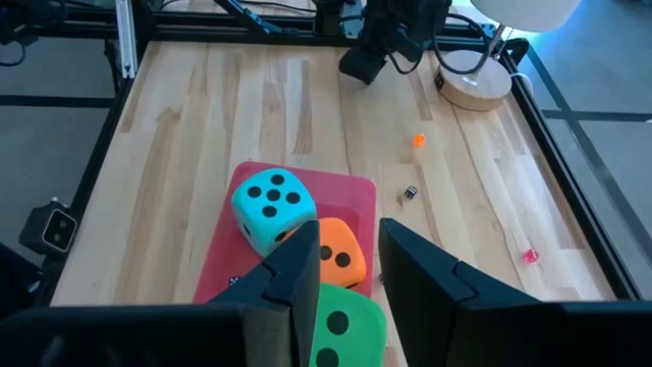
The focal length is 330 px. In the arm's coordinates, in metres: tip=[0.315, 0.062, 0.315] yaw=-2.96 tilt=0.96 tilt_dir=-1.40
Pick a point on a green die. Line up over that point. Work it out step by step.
Green die: pixel (342, 326)
Where the gripper would land: (332, 332)
Offset right in the image ≈ 0.008 m
Offset up in the image ≈ 0.005 m
Image right, in the arm's axes = (cos(yaw), sin(yaw)) = (cos(-2.96), sin(-2.96)) = (-0.984, -0.181)
Image up, in the arm's axes = (-sin(yaw), cos(yaw)) = (0.181, -0.984)
Move = offset right · image right + offset up · image up = 0.008 · (-0.984, -0.181) + 0.005 · (0.181, -0.984) = (-0.007, -0.006) m
Goal = tip + move = (0.315, 0.062) + (-0.007, -0.006) = (0.308, 0.056) m
Distance to move = √((-0.007)² + (-0.006)²) = 0.009 m
Lined up to begin with (within 0.02 m)? 0.009 < 0.02, so yes
